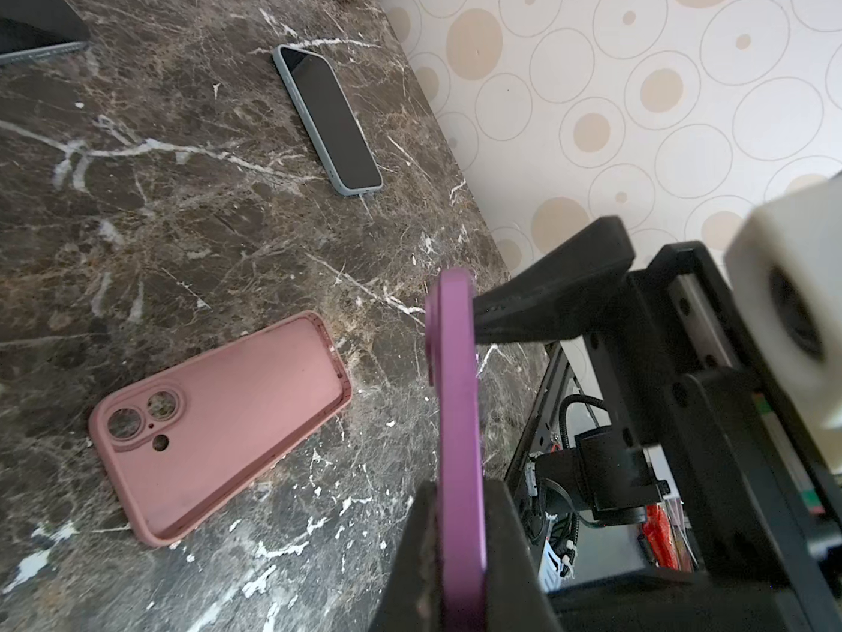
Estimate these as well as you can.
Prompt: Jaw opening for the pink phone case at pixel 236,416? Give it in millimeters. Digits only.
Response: 76

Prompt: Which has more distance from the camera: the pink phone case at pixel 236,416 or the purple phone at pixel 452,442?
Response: pink phone case

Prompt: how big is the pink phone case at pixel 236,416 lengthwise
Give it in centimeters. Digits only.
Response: 15.2

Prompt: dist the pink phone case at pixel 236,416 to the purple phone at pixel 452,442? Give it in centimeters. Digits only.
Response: 22.0

